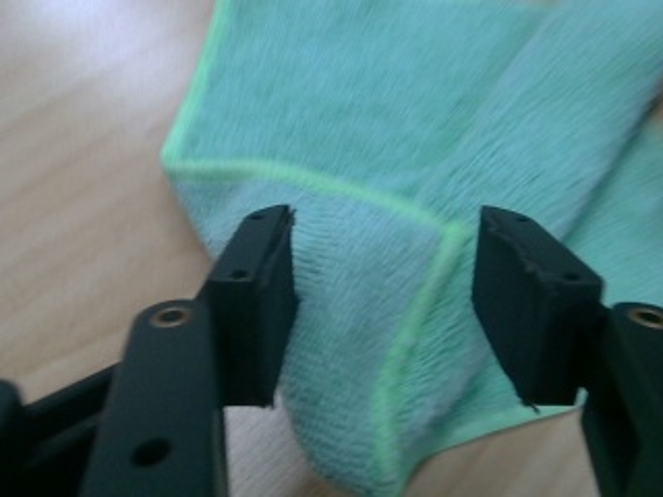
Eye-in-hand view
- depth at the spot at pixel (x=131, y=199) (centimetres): 18
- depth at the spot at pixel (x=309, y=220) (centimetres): 15
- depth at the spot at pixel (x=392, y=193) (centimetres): 16
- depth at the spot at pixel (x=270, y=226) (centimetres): 10
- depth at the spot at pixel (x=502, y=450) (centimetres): 13
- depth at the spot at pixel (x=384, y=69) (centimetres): 19
